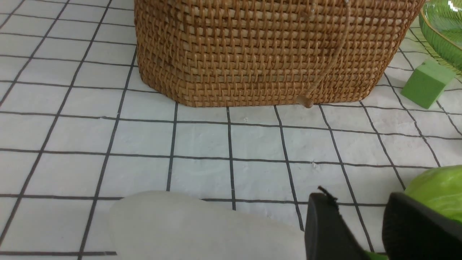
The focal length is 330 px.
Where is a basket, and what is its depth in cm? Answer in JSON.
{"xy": [267, 54], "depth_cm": 27.0}
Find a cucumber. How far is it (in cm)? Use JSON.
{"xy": [438, 185], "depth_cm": 21.0}
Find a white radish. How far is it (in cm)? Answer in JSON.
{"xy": [188, 228], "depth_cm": 21.7}
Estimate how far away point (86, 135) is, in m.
0.260
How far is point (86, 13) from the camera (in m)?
0.389
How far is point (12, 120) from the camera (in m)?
0.261
